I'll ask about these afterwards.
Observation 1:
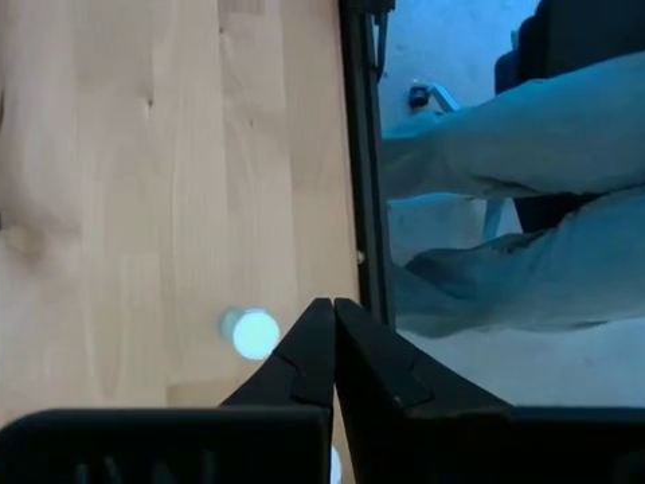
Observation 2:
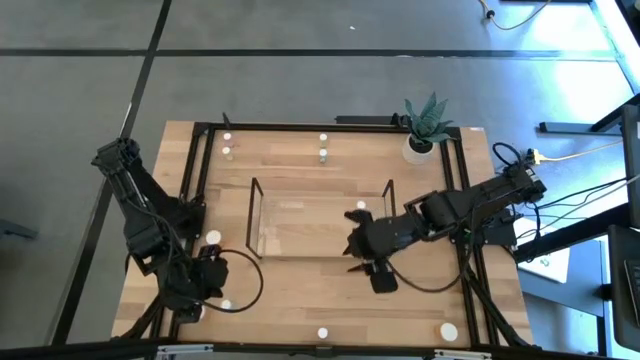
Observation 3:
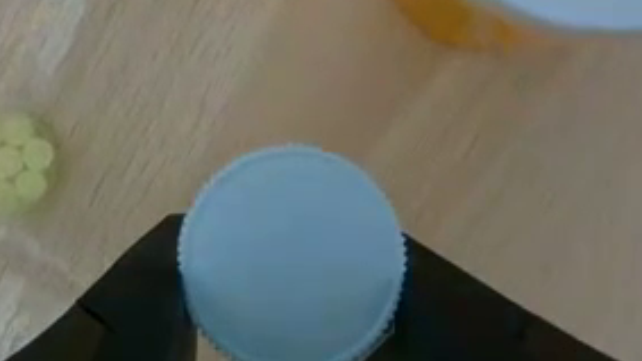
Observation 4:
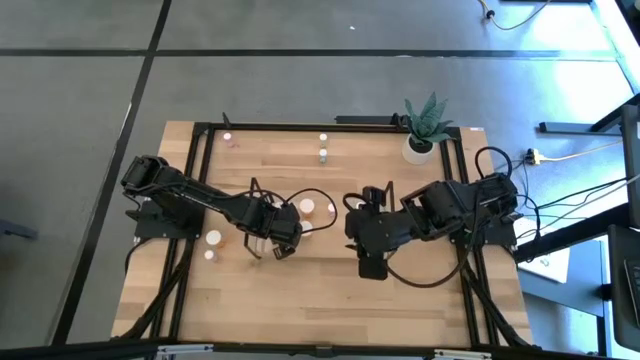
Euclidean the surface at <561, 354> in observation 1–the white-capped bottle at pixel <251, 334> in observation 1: 1.515 meters
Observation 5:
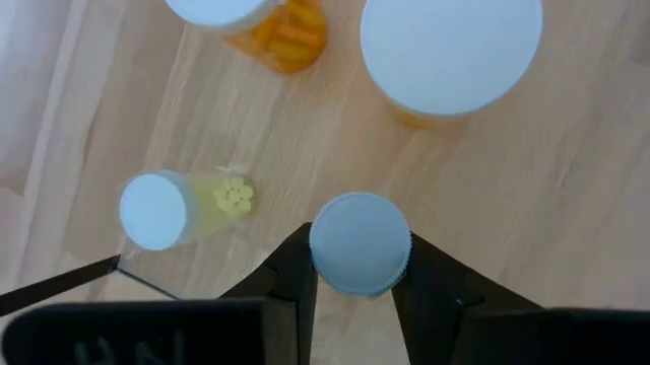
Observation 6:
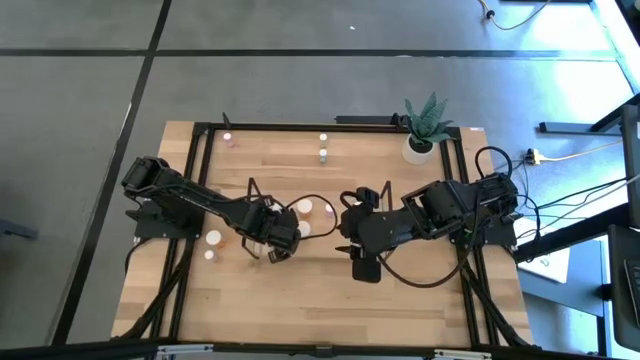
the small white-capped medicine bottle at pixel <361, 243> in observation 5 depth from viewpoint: 0.084 meters
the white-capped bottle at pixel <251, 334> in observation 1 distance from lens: 0.238 meters
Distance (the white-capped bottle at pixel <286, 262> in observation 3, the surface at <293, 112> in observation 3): 0.068 meters
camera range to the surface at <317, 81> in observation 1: 0.337 meters
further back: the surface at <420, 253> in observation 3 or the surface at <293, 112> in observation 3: The surface at <293, 112> in observation 3
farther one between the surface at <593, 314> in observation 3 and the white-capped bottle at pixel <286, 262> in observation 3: The surface at <593, 314> in observation 3
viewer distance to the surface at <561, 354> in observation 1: 1.475 meters
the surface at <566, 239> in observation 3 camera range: 0.154 meters
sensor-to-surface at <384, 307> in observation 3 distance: 0.086 meters
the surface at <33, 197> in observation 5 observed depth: 0.254 meters
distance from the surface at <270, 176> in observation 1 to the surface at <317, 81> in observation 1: 0.086 meters
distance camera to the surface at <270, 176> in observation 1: 0.315 meters
